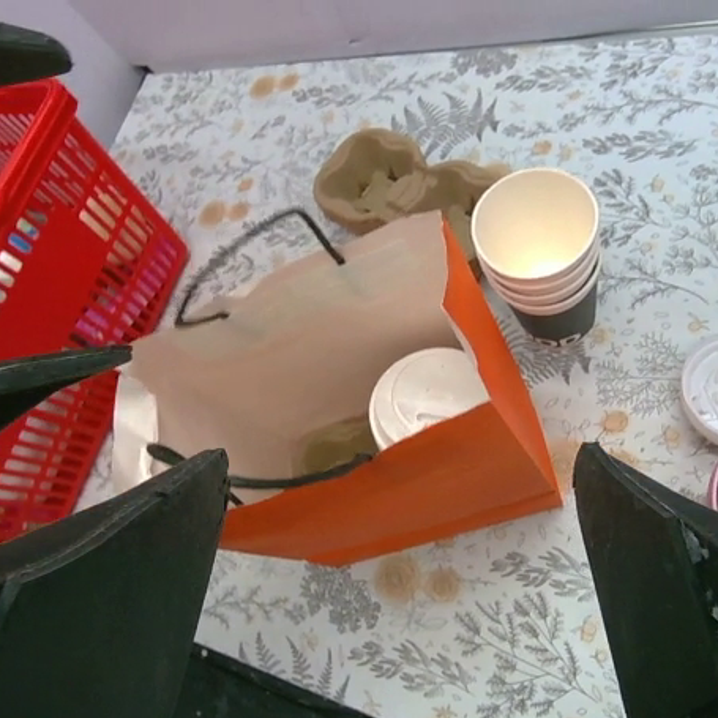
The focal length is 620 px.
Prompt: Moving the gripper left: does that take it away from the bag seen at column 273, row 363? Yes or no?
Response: No

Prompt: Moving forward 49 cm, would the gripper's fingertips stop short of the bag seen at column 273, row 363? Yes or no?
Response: No

